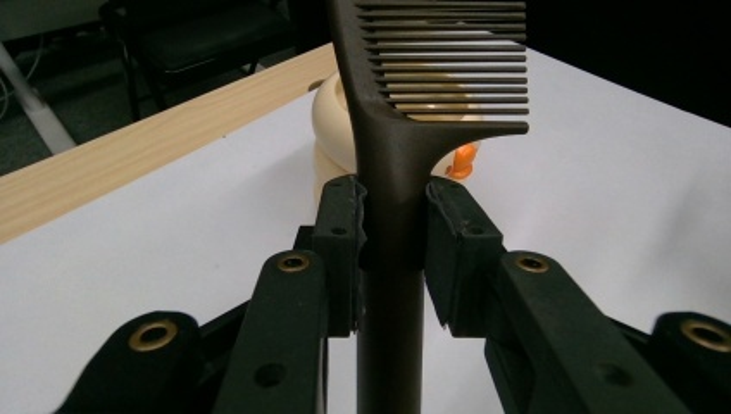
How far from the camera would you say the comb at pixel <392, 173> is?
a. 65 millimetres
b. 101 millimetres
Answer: b.
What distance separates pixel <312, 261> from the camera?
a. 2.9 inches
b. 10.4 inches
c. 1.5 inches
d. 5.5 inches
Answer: a.
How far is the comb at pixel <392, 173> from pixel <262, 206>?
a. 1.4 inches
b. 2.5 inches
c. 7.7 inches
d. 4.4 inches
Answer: c.
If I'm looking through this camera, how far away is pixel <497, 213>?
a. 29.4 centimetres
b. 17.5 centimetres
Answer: a.
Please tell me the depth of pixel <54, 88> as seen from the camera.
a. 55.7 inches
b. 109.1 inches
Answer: a.
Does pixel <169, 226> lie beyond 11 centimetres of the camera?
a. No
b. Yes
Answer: b.
